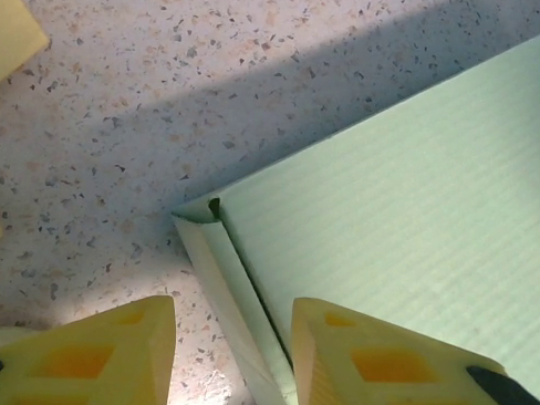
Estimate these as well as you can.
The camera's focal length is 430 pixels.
Q1. Determine whether the gripper is lined up with the long pale-green paper box at pixel (431,219) to a tolerance of 0.035 m. Answer yes or no.
A1. no

Q2. How much more forward travel do the fingers need to be level with the long pale-green paper box at pixel (431,219) (m)? Leave out the unit.
A2. 0.035

